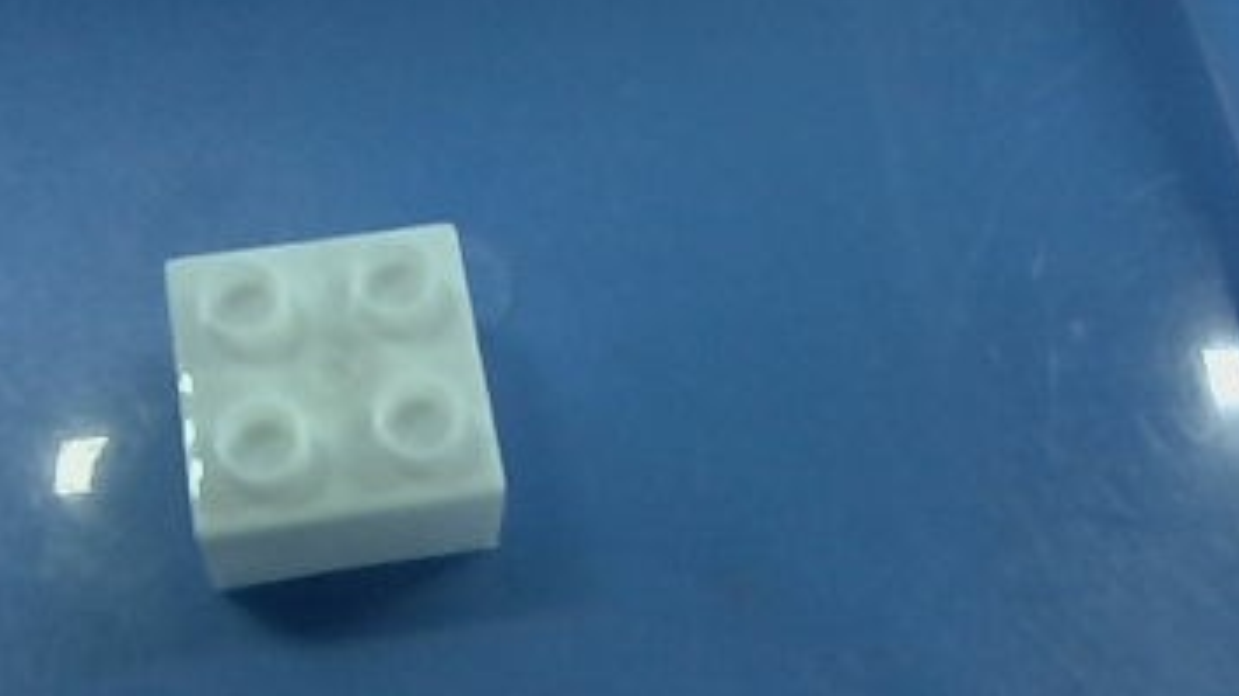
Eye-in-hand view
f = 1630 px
In a list sorted by decreasing x-coordinate, would an object exactly at the image centre come before or after the blue tray @ (936, 5)? Answer: After
Where would you grab the white block @ (337, 424), its right or left side, to pull it out toward the nearest side edge of the image? Answer: Left
